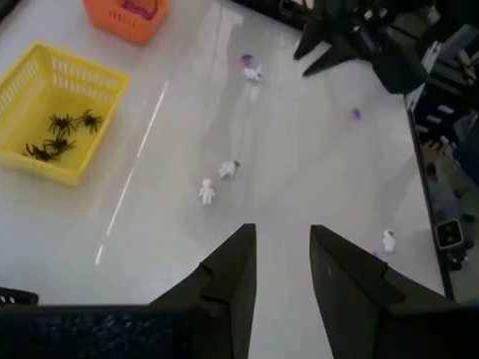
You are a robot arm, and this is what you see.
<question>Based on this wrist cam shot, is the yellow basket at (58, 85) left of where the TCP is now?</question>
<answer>Yes</answer>
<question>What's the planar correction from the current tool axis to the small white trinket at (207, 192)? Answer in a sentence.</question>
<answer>To center the small white trinket at (207, 192) on the tool axis, the gripper moves 7.4 cm to the left and 10.1 cm down.</answer>
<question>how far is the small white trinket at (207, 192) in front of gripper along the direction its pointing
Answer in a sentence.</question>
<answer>Measured along the approach axis, the fingertips are short of the small white trinket at (207, 192) by 29.3 cm.</answer>
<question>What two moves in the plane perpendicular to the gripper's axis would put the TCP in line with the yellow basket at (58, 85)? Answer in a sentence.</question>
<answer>To line the gripper up with the yellow basket at (58, 85) in its own frame, it should move 26.3 cm to the left and 3.3 cm up.</answer>
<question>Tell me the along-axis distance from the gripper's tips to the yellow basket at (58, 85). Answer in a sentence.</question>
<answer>The forward distance from the fingertips along the tool axis to the yellow basket at (58, 85) is 32.9 cm.</answer>
